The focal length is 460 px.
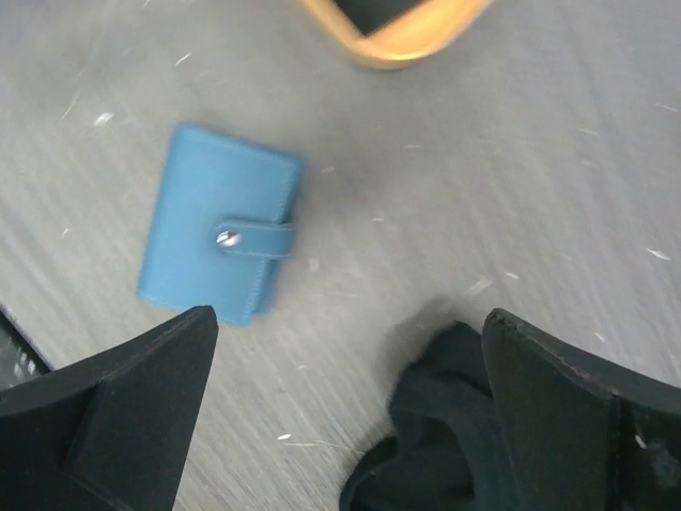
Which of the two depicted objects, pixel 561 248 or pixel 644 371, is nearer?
pixel 561 248

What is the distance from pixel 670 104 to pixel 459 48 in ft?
0.506

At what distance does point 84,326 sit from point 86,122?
12.5 centimetres

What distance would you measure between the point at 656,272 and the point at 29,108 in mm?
424

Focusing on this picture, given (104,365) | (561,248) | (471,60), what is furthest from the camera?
(561,248)

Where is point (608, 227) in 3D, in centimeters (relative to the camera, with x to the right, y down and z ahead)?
(18.9, -2.0, 31.8)

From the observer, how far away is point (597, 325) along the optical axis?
33.1cm

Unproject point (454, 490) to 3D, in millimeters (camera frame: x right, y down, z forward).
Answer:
(79, 162, 312)

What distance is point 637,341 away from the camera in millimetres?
337

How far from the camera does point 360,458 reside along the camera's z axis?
0.333m

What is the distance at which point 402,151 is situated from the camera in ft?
0.964

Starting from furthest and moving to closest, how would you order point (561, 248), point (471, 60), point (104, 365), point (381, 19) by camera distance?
1. point (561, 248)
2. point (471, 60)
3. point (381, 19)
4. point (104, 365)

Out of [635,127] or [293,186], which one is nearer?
[293,186]

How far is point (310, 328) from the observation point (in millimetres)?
310

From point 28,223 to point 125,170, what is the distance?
0.218 feet

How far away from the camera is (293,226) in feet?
0.960

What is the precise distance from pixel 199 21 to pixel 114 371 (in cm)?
23.9

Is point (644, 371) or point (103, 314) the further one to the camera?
point (644, 371)

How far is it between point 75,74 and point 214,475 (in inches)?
10.66

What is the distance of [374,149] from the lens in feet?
0.958

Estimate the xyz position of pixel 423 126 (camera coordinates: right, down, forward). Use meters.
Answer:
(0.053, -0.081, 0.292)

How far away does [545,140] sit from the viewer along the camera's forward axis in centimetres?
30.2

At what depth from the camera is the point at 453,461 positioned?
1.021 feet
